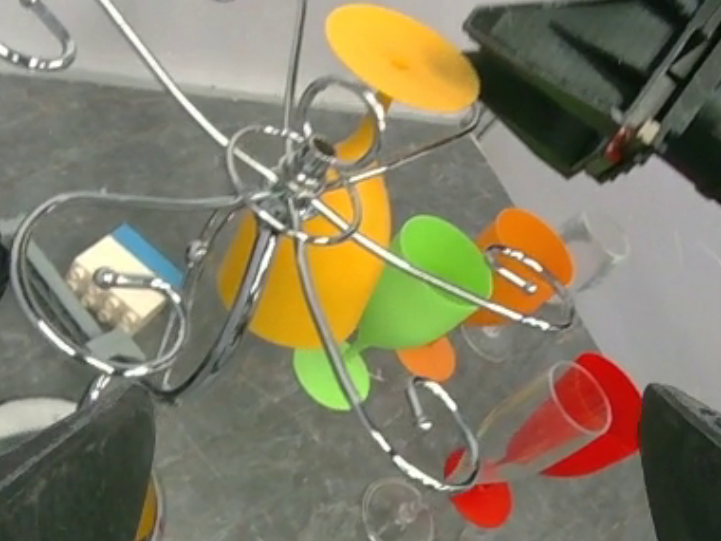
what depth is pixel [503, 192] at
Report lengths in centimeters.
~104.6 centimeters
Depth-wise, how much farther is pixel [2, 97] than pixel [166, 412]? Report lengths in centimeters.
~9.3 centimeters
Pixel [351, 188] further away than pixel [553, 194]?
no
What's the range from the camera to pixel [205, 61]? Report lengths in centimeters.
~83.6 centimeters
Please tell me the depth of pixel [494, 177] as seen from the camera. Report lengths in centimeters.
~105.4 centimeters
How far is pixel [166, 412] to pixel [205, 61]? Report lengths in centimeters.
~39.3 centimeters
